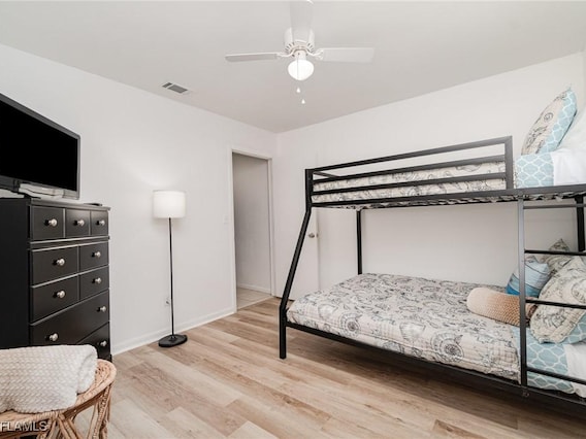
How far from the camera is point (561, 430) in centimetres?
144

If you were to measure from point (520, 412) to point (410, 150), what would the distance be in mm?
2467

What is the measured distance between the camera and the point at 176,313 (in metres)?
3.10

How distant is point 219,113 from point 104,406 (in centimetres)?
321

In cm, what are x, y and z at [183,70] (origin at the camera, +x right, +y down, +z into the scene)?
(-96, -132, 250)

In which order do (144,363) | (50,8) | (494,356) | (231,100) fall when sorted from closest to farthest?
(494,356), (50,8), (144,363), (231,100)

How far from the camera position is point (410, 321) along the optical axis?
1.86m

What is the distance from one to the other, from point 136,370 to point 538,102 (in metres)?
4.15

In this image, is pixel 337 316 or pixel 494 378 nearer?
pixel 494 378

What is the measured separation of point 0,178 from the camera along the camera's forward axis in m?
1.58

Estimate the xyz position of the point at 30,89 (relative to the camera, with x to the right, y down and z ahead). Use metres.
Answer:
(-2.00, -1.00, 2.22)

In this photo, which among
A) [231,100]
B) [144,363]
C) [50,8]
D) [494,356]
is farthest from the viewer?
[231,100]

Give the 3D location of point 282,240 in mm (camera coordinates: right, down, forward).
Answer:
(-155, 326, 4252)

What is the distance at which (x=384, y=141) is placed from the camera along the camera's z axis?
3.31 meters

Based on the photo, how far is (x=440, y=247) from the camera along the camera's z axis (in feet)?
9.66

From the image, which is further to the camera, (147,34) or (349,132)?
(349,132)

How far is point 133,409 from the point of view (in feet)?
5.92

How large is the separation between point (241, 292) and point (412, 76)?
12.6 feet

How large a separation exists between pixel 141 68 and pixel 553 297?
11.2 feet

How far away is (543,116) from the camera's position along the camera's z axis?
1.73m

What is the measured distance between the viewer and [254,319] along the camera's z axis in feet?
11.0

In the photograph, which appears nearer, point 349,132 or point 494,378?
point 494,378

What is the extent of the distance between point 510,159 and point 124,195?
3124 millimetres
